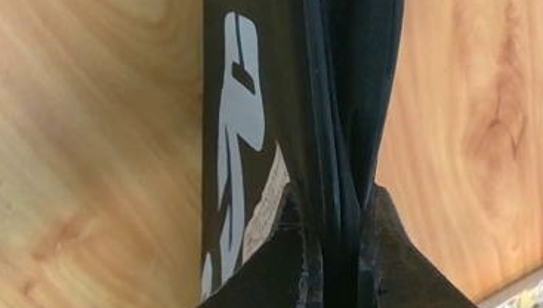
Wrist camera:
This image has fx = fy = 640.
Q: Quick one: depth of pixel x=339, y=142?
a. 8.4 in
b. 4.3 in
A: b
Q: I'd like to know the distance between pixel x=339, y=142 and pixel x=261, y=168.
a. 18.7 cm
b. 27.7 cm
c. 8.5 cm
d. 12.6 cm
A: c
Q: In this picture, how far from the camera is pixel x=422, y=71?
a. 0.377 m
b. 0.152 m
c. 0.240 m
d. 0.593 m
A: a
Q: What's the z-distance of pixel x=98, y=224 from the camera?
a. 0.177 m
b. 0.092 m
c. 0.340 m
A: c
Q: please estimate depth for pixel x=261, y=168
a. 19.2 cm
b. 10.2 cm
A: a
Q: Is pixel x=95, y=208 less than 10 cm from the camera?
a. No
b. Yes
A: a
